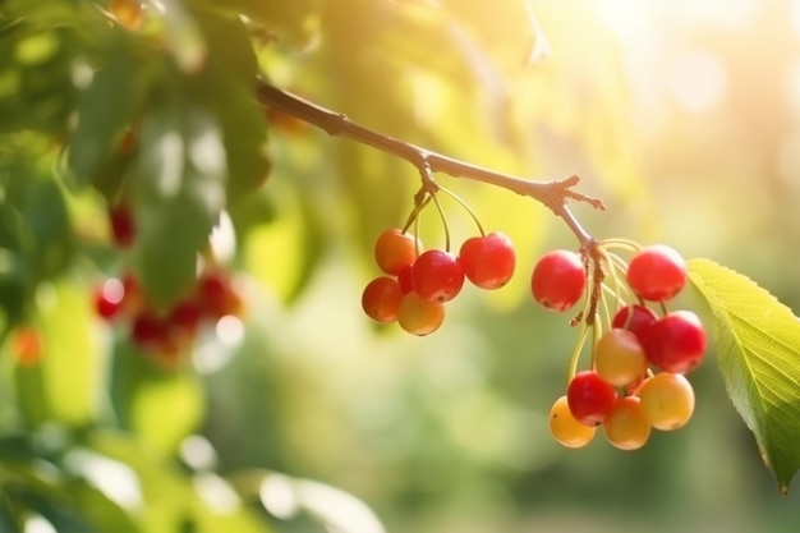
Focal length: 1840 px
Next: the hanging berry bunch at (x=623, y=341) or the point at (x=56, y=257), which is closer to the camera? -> The hanging berry bunch at (x=623, y=341).
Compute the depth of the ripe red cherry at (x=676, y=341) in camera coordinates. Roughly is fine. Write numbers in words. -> Twenty-two inches.
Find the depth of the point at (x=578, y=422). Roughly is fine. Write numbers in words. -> Twenty-four inches.
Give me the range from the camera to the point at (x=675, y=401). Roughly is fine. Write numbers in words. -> Twenty-three inches.
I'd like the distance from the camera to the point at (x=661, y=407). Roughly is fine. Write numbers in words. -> Twenty-three inches.
